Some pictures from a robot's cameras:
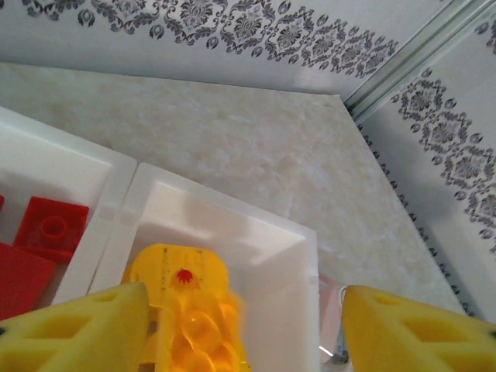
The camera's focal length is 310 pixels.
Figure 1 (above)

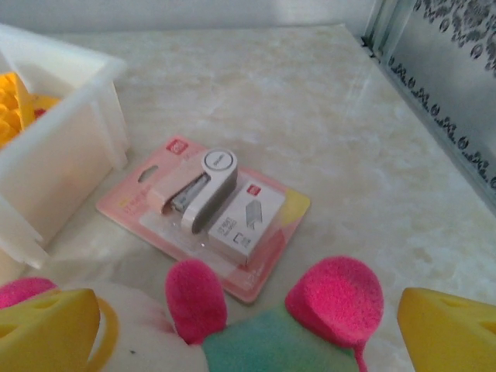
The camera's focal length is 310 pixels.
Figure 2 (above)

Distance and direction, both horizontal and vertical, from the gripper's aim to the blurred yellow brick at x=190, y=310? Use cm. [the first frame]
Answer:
left by 3.1 centimeters / down by 6.4 centimeters
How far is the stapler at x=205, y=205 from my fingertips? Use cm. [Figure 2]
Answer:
11.4 centimeters
